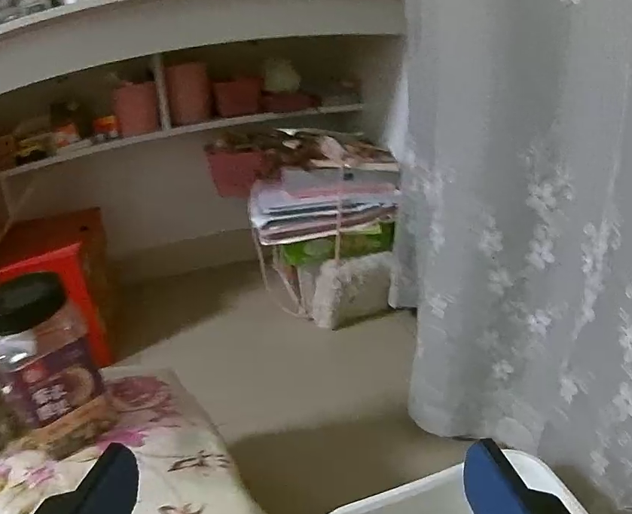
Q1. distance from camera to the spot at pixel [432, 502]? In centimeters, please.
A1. 36.4 centimetres

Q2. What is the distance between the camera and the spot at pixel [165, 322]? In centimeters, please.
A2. 111.7 centimetres

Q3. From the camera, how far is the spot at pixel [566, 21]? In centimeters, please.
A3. 39.9 centimetres

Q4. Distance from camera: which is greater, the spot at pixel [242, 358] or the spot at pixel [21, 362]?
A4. the spot at pixel [242, 358]

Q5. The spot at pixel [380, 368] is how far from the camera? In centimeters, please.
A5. 89.8 centimetres

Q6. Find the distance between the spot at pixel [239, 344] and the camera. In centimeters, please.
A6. 102.2 centimetres

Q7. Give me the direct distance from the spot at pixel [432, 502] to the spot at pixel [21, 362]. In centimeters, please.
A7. 39.7 centimetres

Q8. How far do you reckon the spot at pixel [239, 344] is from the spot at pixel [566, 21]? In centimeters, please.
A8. 88.8 centimetres

